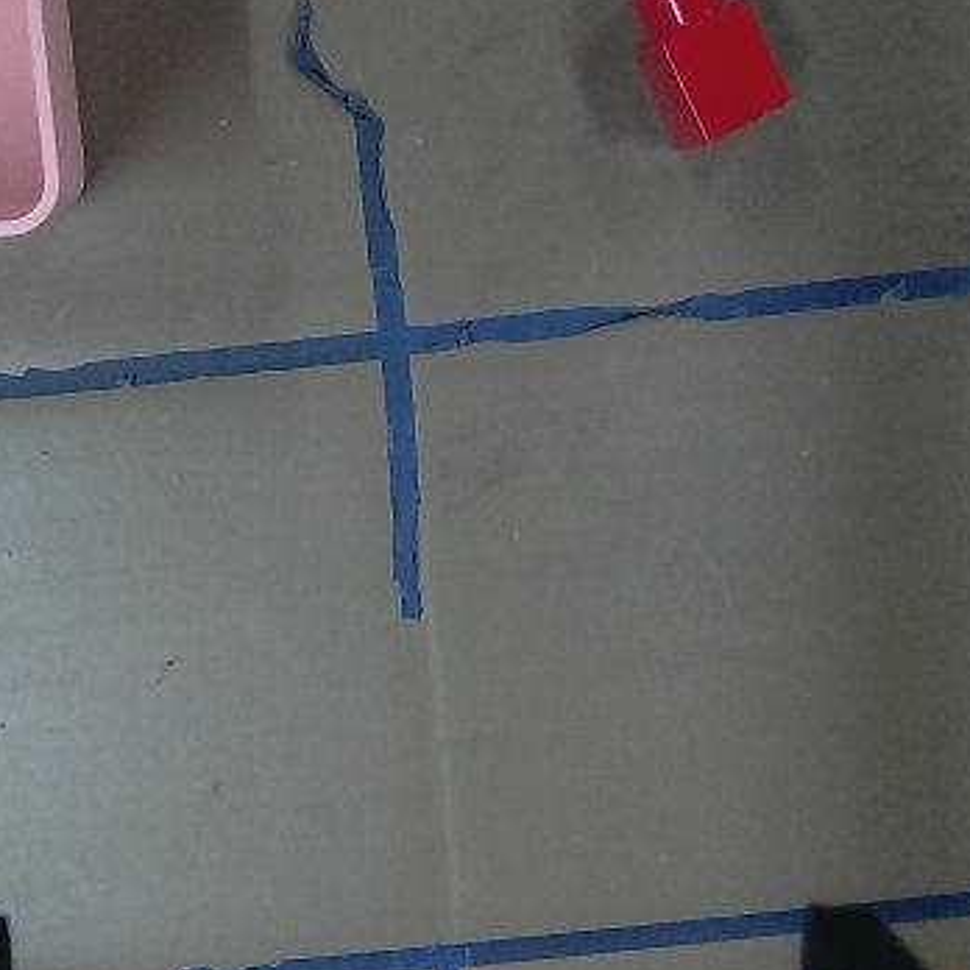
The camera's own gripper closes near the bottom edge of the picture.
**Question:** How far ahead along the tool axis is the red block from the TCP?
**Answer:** Approximately 27.4 cm.

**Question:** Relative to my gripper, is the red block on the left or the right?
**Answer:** Hmm, right.

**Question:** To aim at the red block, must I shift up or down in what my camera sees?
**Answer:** The gripper should go up.

